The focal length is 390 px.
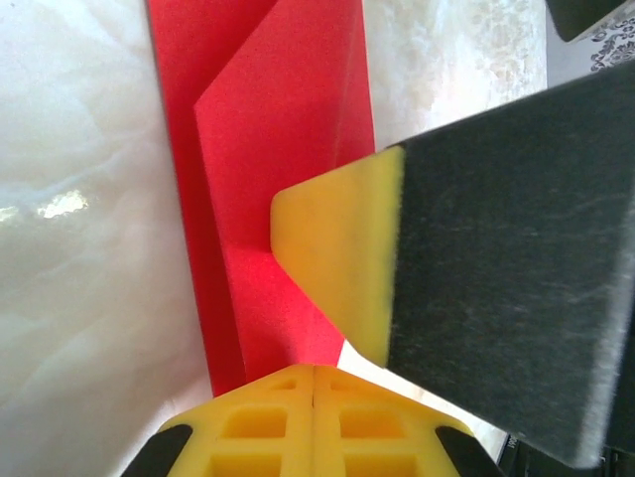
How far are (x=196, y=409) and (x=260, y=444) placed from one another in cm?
1.6

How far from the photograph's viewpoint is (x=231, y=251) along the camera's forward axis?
105 millimetres

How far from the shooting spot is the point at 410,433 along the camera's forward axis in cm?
6.2

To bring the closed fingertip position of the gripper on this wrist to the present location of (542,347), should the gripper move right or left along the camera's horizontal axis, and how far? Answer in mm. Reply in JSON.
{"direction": "right", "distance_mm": 29}

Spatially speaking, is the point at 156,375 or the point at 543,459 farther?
the point at 543,459

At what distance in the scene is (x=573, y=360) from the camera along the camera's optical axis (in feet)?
0.160

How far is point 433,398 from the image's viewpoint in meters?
0.223

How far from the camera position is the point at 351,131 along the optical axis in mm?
148

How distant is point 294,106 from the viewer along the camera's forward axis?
0.123 meters

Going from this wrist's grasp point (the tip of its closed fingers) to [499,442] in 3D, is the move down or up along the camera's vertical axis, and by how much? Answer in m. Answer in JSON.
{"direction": "down", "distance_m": 0.146}

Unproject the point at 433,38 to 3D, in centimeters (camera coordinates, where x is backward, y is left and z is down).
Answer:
(-20.3, -6.4, -10.7)

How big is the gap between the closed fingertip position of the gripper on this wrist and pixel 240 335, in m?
0.027

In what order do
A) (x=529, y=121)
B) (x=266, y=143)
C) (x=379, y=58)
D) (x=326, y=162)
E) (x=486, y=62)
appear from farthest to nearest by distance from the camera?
(x=486, y=62) > (x=379, y=58) > (x=326, y=162) > (x=266, y=143) > (x=529, y=121)

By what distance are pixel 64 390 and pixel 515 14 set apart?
0.408 m

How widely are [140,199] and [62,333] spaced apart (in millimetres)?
31

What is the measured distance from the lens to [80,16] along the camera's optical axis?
0.076 metres

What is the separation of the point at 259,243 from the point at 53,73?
0.062 metres

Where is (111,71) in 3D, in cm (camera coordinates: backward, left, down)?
(-8.1, 4.2, -3.6)

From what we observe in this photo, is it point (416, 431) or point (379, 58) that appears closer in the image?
point (416, 431)

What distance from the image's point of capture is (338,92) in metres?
0.141

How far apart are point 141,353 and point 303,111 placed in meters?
0.086

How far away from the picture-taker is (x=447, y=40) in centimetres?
21.9

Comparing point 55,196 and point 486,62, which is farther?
point 486,62

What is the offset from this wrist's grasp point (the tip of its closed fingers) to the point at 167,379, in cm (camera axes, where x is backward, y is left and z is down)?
(0.0, 3.6, -0.1)

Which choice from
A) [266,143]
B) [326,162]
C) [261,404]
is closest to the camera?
[261,404]

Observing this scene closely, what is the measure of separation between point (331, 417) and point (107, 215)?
0.198 feet

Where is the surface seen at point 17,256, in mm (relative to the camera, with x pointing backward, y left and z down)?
(-70, 53, 3)
